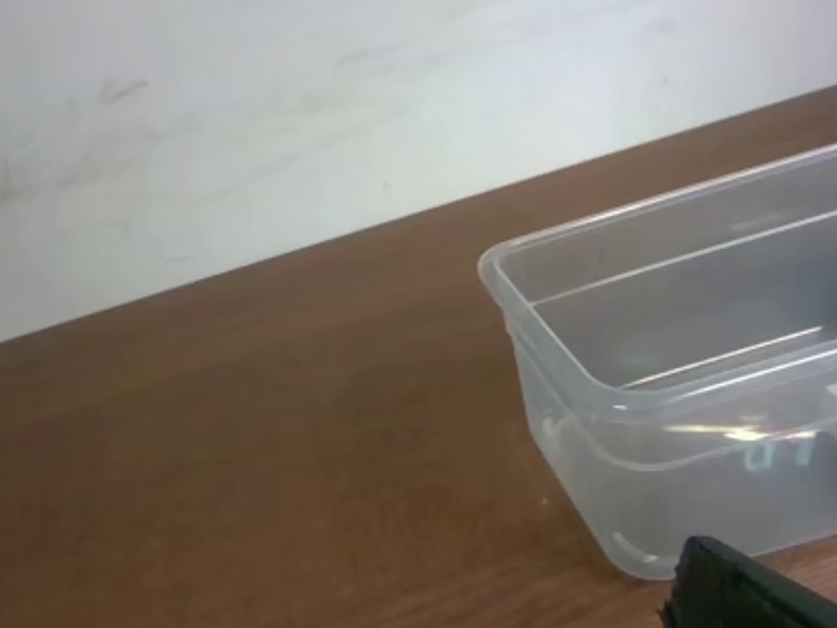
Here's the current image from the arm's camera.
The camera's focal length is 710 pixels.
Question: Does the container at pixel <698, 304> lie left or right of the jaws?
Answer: For the container at pixel <698, 304>, it's right.

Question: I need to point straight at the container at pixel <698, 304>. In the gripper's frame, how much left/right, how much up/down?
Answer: It's 17.9 cm right and 7.0 cm down.

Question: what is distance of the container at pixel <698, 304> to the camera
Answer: It's about 34.8 cm away.

